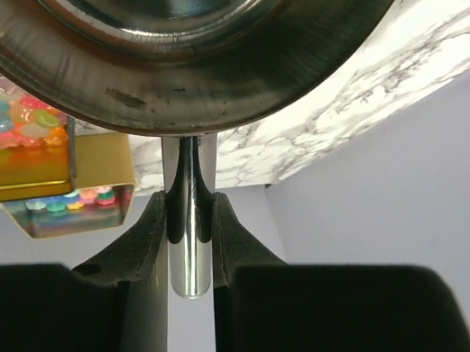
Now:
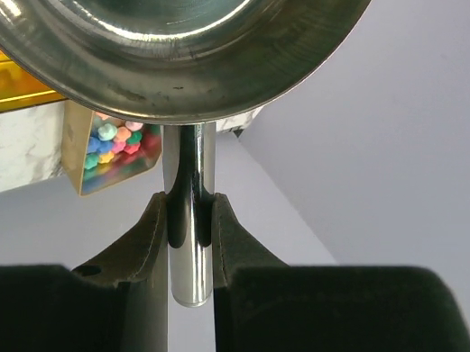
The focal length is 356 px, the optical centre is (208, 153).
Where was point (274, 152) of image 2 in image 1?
[292, 224]
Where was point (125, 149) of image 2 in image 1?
[96, 202]
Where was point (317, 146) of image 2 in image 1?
[332, 243]
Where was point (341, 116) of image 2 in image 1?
[366, 227]
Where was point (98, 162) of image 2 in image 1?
[66, 207]
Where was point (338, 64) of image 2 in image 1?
[383, 168]
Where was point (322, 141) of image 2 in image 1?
[339, 241]
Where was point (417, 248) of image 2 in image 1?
out of view
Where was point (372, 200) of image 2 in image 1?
hidden
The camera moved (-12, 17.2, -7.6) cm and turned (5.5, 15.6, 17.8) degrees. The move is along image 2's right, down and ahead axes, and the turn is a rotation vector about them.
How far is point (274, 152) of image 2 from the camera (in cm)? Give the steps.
Match in image 1: (292, 224)
Lens distortion: small
Without the rotation = (292, 224) rotated by (-5.5, -15.6, -17.8) degrees = (218, 243)
Parallax in y = 243 - 152 = 91 px
Pixels from centre = 243 - 153 = 90 px
Depth = (focal length × move down - pixels from centre × move ahead) / parallax = (356 × 17.2 - 90 × (-7.6)) / 91 = (6123.2 - (-684)) / 91 = 6807.2 / 91 = 74.8 cm
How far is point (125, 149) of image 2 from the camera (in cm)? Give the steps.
Match in image 1: (96, 202)
Lens distortion: small
Without the rotation = (96, 202) rotated by (-5.5, -15.6, -17.8) degrees = (4, 300)
Parallax in y = 300 - 149 = 151 px
Pixels from centre = 300 - 153 = 147 px
Depth = (focal length × move down - pixels from centre × move ahead) / parallax = (356 × 17.2 - 147 × (-7.6)) / 151 = (6123.2 - (-1117.2)) / 151 = 7240.4 / 151 = 47.9 cm
